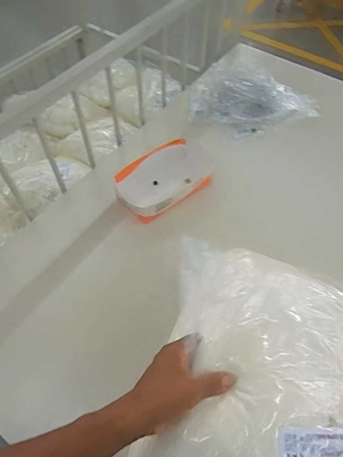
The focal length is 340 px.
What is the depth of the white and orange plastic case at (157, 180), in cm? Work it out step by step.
Endpoints: (122, 203), (204, 150)
Real span: about 22.5 cm
Span in pixels = sqrt((204 - 122)^2 + (203 - 150)^2) = 98 px
Depth = focal length * real span / span in pixels = 340 * 22.5 / 98 = 78.1 cm
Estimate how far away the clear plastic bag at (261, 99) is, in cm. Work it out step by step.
Endpoints: (203, 74), (317, 116)
Real span: about 33.8 cm
Span in pixels = sqrt((317 - 203)^2 + (116 - 74)^2) = 121 px
Depth = focal length * real span / span in pixels = 340 * 33.8 / 121 = 95.0 cm
